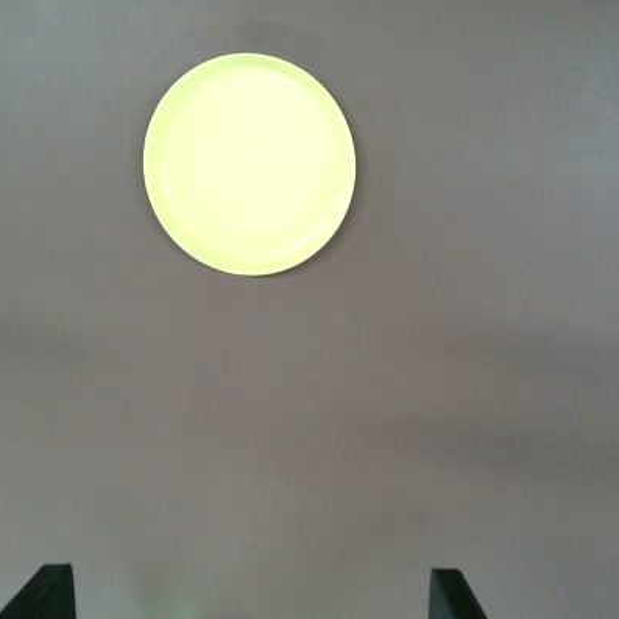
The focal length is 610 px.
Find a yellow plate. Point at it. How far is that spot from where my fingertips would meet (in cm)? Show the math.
Where the fingertips would meet: pixel (258, 583), depth ≈ 16.4 cm
Yellow plate: pixel (248, 159), depth ≈ 53.7 cm
Forward = object depth - fingertip depth = 53.7 - 16.4 = 37.3 cm
Right of the fingertips ≈ -3.4 cm
Down from the fingertips ≈ -24.2 cm
Total distance = √(forward² + right² + down²) = √(37.3² + (-3.4)² + (-24.2)²) = 44.6 cm
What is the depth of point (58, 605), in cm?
14.0
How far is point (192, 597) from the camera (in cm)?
69.9
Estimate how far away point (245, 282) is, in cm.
57.6
